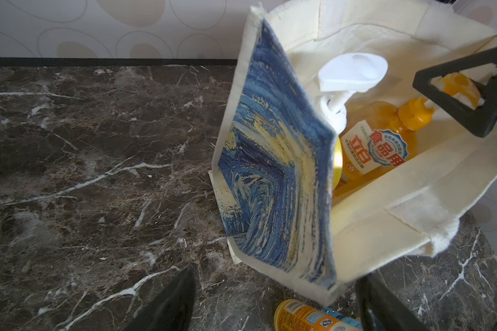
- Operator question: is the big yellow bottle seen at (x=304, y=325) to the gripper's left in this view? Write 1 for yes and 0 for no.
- 0
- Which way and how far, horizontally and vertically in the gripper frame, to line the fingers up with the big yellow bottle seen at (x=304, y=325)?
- The gripper should go 33 mm to the right and 164 mm down.
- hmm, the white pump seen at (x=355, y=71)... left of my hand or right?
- Looks like right.
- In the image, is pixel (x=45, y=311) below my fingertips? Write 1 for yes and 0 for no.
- 1.
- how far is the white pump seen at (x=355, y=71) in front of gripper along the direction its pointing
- I'd say 65 mm.
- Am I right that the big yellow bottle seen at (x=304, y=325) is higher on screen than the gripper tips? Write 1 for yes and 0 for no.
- 0.
